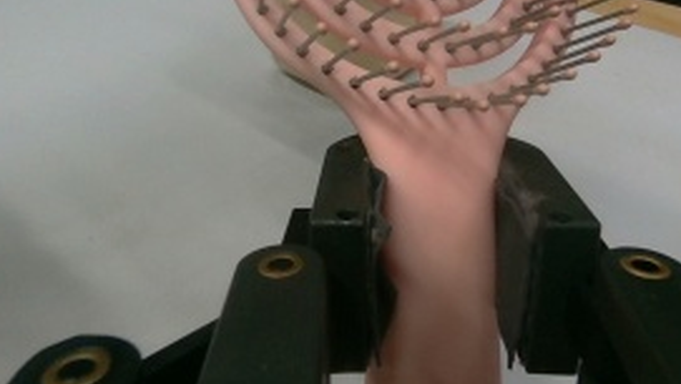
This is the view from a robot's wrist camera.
(1) Point <139, 164> is how far from the camera?
Solution: Around 29.0 centimeters
(2) What's farther from the viewpoint: point <521, 279> or point <134, 239>?
Solution: Point <134, 239>
(3) Is point <33, 284> more distant from the camera than 50 centimeters? Answer yes or no.
Solution: No
(4) How far does point <541, 169> lie from the point of view of this shot?
Solution: Around 8.6 centimeters
(5) i need the depth for point <69, 360>
Solution: Around 6.2 centimeters
